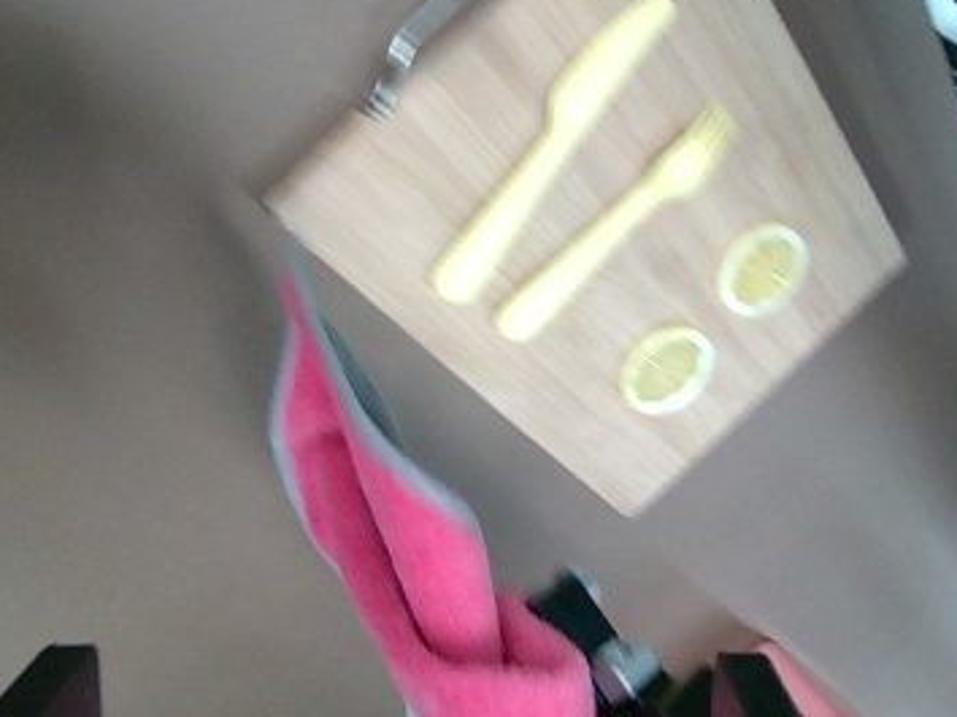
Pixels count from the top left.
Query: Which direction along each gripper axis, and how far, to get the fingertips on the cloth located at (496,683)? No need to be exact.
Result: Right by 1 inch, then down by 4 inches, then forward by 8 inches
